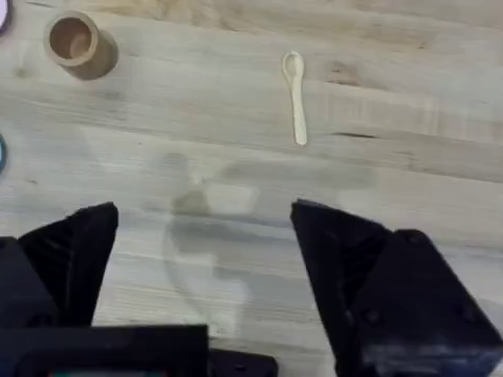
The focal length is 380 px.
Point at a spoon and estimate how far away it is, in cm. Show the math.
Position in the image: (293, 62)
Edges: (291, 51), (304, 145)
Span in pixels = √((304 - 291)² + (145 - 51)²) = 95 px
Real span ≈ 11.3 cm
Depth = focal length × real span / span in pixels = 380 × 11.3 / 95 = 45.2 cm
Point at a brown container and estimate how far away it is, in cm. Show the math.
Position in the image: (82, 47)
Edges: (63, 66), (97, 26)
Span in pixels = √((97 - 63)² + (66 - 26)²) = 52 px
Real span ≈ 5.4 cm
Depth = focal length × real span / span in pixels = 380 × 5.4 / 52 = 39.5 cm
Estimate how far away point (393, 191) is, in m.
0.46
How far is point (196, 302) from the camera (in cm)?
46.3
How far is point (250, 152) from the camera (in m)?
0.46
